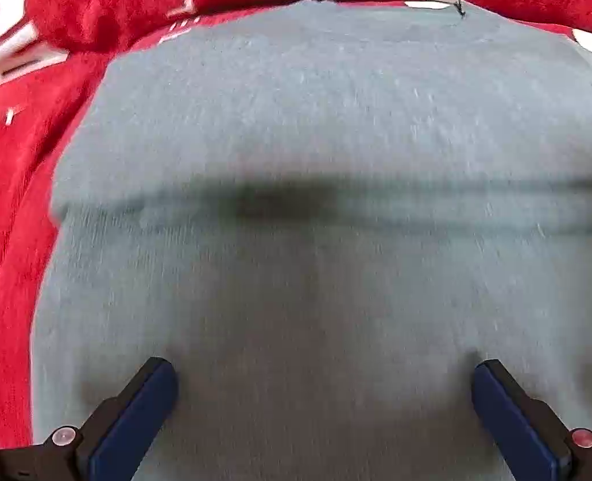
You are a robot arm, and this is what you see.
Find the depth of pixel (111,309). Reply in plain English.
=> Maybe 138 mm.
Please tell me the depth of pixel (479,91) as seen from the camera. Reply in plain English.
=> Pixel (479,91) sits about 179 mm away.
depth of pixel (108,5) relative to pixel (344,390), how much more
Reply in plain English.
=> 143 mm more distance.
How far back from the lens is pixel (55,182)? Reply in plain English.
=> The camera is 169 mm from pixel (55,182).
Could you estimate how far pixel (184,131) is from the camera? Reply in plain English.
=> It's roughly 171 mm from the lens.
Depth estimate for pixel (410,116), please. Reply in plain English.
=> 167 mm from the camera.
